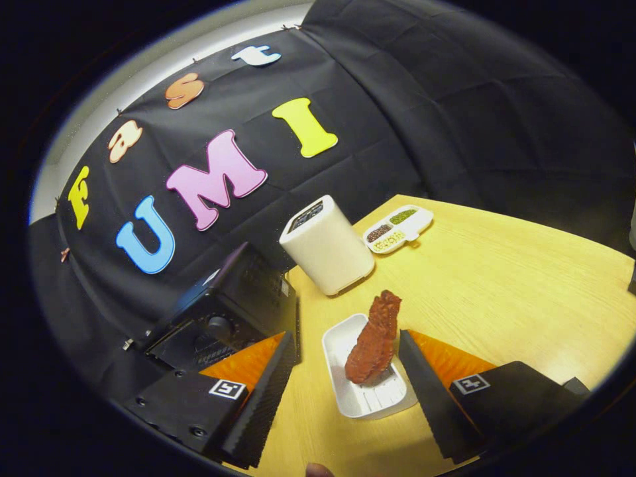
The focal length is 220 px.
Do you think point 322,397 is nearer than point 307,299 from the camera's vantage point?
Yes

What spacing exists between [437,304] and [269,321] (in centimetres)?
23.9

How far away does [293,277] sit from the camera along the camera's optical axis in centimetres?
61.5

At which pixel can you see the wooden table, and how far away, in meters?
(508, 278), 0.177 meters

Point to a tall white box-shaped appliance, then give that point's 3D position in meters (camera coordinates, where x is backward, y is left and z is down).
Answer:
(328,246), at (-0.367, -0.017, 0.015)

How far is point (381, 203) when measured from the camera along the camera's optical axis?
34.52 inches

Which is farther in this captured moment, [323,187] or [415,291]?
[323,187]

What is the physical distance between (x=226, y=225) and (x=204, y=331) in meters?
0.61

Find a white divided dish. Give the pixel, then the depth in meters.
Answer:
[397, 228], 0.432 meters

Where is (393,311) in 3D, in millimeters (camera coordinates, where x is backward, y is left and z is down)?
(-173, -66, 74)

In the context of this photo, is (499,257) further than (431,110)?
No

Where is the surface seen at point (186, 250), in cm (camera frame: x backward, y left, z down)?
(-76.9, 53.9, 4.7)

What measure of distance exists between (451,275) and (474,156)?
673 mm

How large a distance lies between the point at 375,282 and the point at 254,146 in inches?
29.11

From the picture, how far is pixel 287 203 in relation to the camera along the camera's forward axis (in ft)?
2.67

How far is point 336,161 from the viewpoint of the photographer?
0.82 meters

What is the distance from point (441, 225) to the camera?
1.206ft

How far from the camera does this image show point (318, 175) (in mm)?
818

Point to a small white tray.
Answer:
(366, 391)

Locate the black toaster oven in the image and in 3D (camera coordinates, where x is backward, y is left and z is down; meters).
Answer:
[223, 318], at (-0.246, 0.126, 0.116)

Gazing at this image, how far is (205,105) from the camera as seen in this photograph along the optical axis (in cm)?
69.0

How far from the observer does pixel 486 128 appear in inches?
18.87
